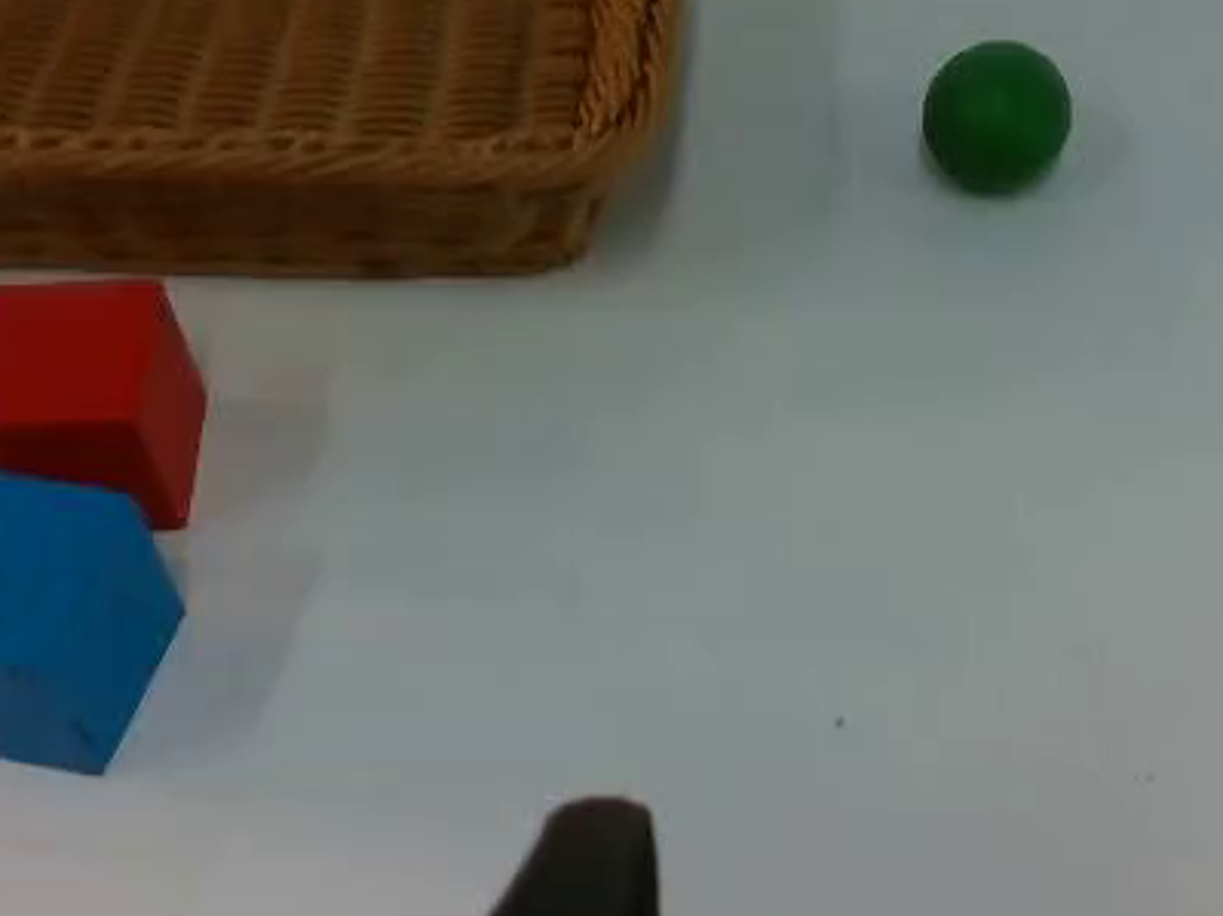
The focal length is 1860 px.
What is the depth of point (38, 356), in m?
0.467
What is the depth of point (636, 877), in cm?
10.5
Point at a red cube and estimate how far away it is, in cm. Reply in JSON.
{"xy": [65, 393], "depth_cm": 45.9}
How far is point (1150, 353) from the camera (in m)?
0.524
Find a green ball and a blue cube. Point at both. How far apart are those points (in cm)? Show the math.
Green ball: pixel (997, 117), depth ≈ 54.0 cm
Blue cube: pixel (13, 617), depth ≈ 41.5 cm
Difference across the image ≈ 26.9 cm
Depth difference = 54.0 - 41.5 = 12.5 cm
Distance = √(difference across the image² + depth difference²) = √(26.9² + 12.5²) = 29.7 cm
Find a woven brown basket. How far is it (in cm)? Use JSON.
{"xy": [642, 32], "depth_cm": 52.4}
